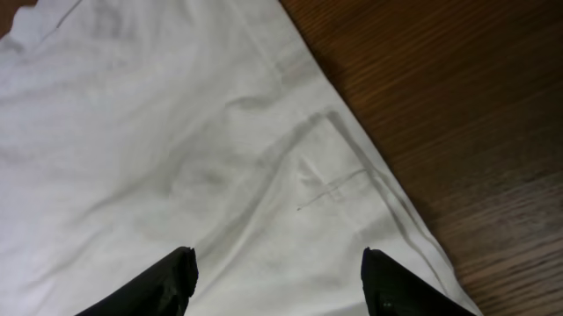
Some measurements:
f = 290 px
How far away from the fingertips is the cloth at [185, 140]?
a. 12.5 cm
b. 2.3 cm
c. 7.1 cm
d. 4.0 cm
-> a.
